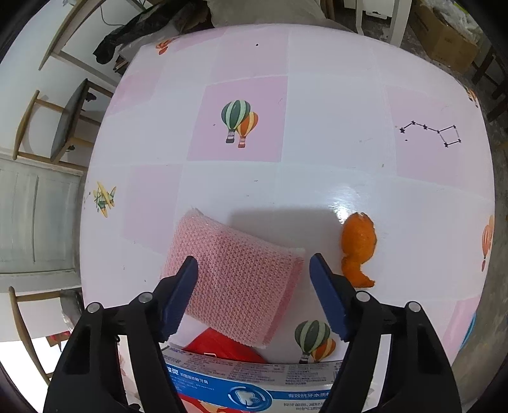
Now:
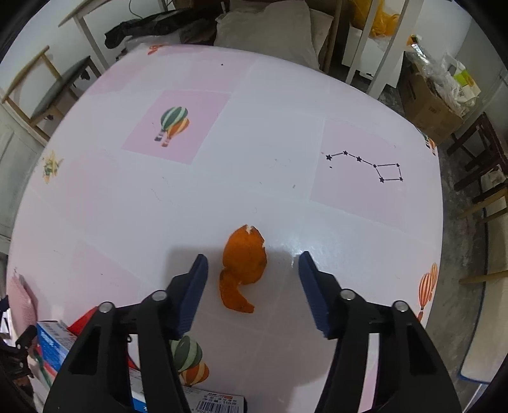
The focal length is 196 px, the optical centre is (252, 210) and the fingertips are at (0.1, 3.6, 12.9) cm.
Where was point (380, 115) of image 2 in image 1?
[425, 73]
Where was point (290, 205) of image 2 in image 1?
[384, 184]
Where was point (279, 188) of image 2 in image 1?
[372, 170]
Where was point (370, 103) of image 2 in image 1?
[413, 61]
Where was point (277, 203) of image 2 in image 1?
[374, 185]
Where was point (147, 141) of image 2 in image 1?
[217, 145]
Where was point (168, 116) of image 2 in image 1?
[228, 113]
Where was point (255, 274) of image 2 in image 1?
[371, 253]
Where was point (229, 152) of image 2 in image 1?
[314, 140]
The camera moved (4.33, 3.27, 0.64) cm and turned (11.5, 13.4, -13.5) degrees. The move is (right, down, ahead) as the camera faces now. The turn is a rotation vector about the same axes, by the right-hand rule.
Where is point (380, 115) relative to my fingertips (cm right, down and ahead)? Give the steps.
In image 1: (425, 73)
Lens distortion: too large to triangulate
Depth by eye ≈ 17.7 cm
Right of the camera ≈ 15.4 cm
Down from the camera ≈ -11.4 cm
From the fingertips = (right, down, depth) − fingertips = (15.4, -11.4, 17.7) − (0.1, 3.6, 12.9) = (15.3, -15.0, 4.8) cm
Between the fingers? no
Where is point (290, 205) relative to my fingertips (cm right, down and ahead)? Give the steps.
In image 1: (384, 184)
Lens distortion: noticeable, but triangulation still works here
Without the rotation = (384, 184) rotated by (-11.5, -13.4, 13.5) degrees = (324, 247)
Parallax in y = 247 − 205 = 42 px
Pixels from centre = 247 − 210 = 37 px
Depth = (focal length × move down − pixels from centre × move ahead) ÷ parallax = (196 × 3.27 − 37 × 0.64) ÷ 42 = (640.92 − 23.68) ÷ 42 = 617.24 ÷ 42 = 14.7 cm
Right of the camera = (x − centre x) × depth ÷ focal length = (290 − 252) × 14.7 ÷ 196 = 2.9 cm
Down from the camera = (y − centre y) × depth ÷ focal length = (205 − 210) × 14.7 ÷ 196 = -0.4 cm
From the fingertips = (right, down, depth) − fingertips = (2.9, -0.4, 14.7) − (0.1, 3.6, 12.9) = (2.8, -4.0, 1.8) cm
Between the fingers? no
